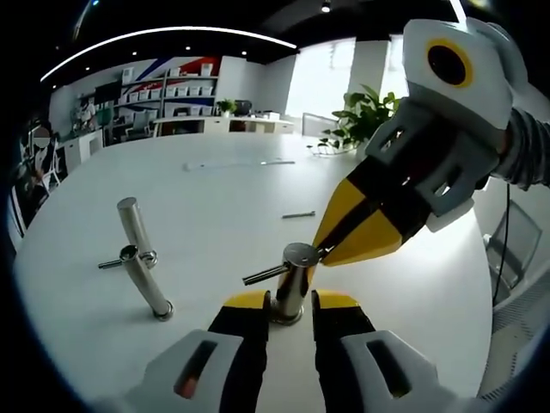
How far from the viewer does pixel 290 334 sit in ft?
0.361

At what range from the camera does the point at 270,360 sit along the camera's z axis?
0.090 meters

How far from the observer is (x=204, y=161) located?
409 mm

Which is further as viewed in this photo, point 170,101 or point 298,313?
point 170,101

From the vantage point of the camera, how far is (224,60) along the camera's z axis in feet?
11.778

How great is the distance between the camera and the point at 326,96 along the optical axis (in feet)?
9.744

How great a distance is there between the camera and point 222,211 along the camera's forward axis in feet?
0.769

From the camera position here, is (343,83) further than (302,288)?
Yes

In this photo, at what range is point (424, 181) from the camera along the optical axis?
0.079m

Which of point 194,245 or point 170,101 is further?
point 170,101

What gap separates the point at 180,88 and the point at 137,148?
448.5 centimetres

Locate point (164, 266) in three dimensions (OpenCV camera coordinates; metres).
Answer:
(-0.114, 0.052, 0.136)

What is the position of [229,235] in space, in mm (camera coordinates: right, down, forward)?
(-64, 28, 196)

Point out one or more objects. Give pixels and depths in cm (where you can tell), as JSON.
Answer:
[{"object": "fitted pin", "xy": [147, 285], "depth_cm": 7.8}, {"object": "tabletop", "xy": [216, 184], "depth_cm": 30.2}, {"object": "cotter pin", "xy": [262, 275]}, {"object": "bare pin", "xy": [134, 225], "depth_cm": 10.8}]

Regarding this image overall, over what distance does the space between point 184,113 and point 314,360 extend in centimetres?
514.5

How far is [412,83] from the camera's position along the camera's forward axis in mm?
74

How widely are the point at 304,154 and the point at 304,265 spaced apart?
0.588 m
